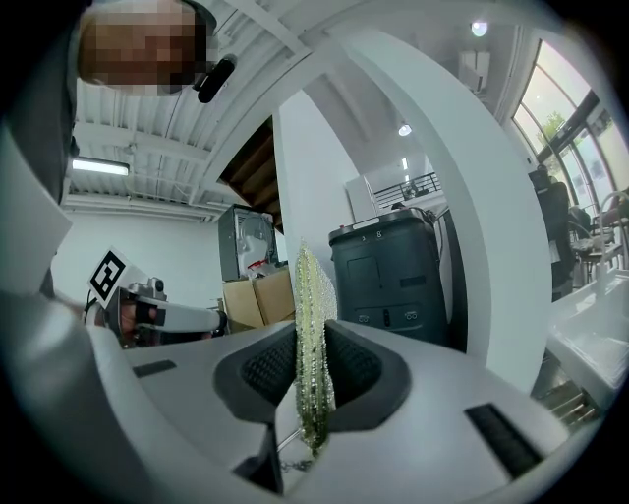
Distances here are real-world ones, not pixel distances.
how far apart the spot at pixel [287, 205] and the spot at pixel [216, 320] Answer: 0.91m
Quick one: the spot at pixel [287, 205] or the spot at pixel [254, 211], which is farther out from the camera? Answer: The spot at pixel [254, 211]
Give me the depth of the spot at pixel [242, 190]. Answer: 2.39m
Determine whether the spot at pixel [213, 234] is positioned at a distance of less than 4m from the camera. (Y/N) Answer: Y
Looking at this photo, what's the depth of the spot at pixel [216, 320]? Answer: 0.14m
